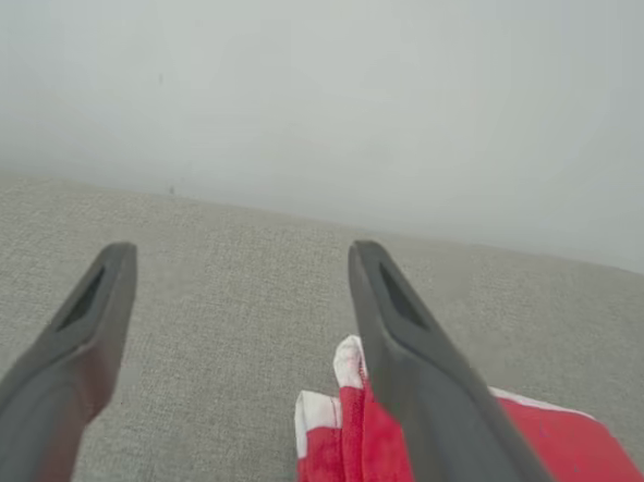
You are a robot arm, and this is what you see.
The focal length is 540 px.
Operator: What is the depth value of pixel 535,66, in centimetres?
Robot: approx. 45.8 centimetres
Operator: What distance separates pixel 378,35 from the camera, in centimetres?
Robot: approx. 44.4 centimetres
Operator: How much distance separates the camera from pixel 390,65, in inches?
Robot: approx. 18.1 inches
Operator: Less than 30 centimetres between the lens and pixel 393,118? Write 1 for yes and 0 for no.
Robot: 0
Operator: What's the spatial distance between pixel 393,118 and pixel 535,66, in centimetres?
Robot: approx. 12.2 centimetres
